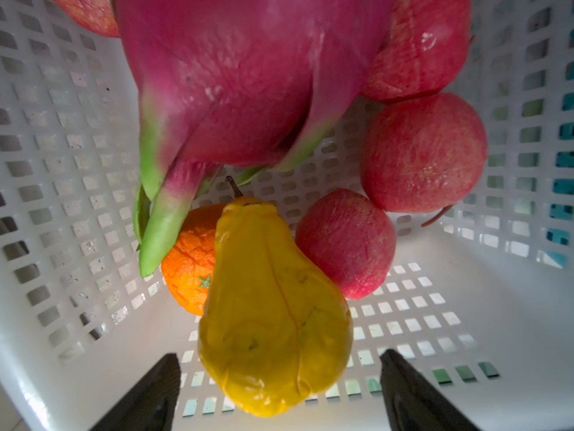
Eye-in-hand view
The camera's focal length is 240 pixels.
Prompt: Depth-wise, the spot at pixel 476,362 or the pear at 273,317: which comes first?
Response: pear at 273,317

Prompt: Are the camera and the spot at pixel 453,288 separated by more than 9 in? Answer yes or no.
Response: no

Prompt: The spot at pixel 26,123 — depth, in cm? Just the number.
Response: 10.8

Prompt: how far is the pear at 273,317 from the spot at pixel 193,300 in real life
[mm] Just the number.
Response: 71

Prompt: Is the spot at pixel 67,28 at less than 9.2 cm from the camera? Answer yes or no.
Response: no

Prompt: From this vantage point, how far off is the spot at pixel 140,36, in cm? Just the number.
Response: 6.7

